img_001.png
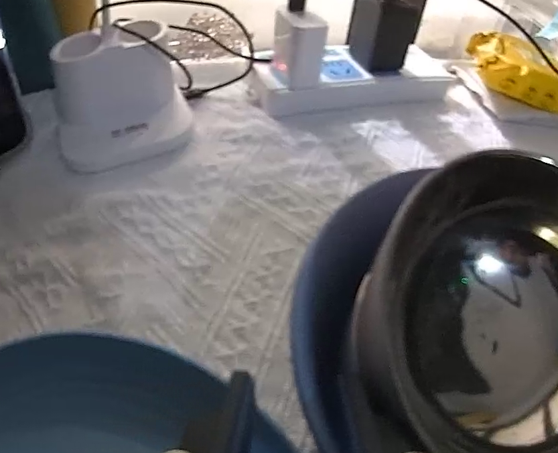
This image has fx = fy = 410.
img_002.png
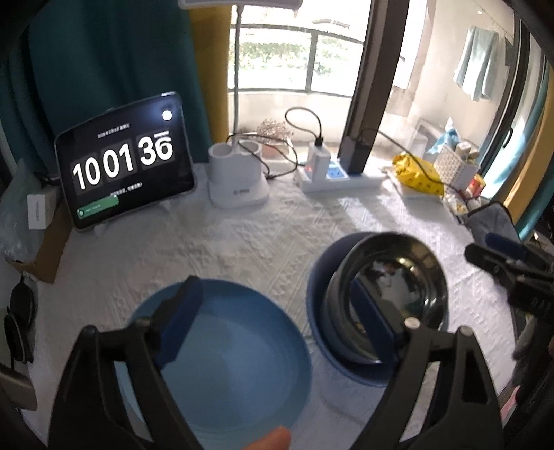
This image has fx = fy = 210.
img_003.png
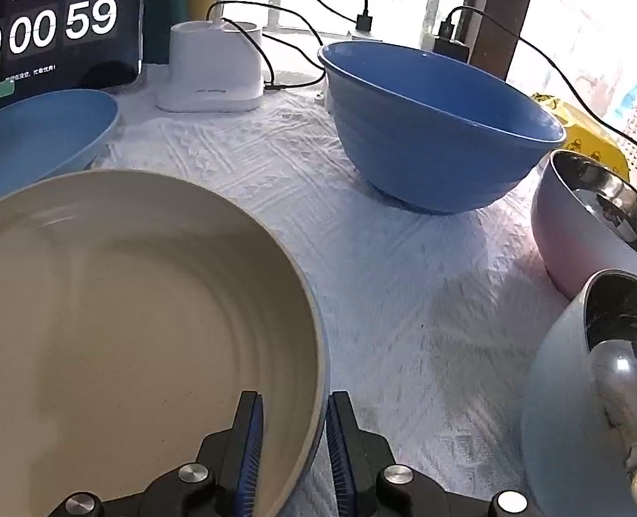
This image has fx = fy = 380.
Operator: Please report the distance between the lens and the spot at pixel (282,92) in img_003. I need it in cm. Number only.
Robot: 36.3
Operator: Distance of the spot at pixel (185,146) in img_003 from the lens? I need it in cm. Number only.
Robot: 26.2
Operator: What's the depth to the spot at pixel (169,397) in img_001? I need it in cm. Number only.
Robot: 15.4
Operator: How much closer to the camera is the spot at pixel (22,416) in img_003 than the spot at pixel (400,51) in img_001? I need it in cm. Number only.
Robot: 22.8
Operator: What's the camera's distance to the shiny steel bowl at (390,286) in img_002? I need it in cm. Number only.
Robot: 18.0
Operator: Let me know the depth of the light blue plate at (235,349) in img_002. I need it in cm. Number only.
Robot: 19.7
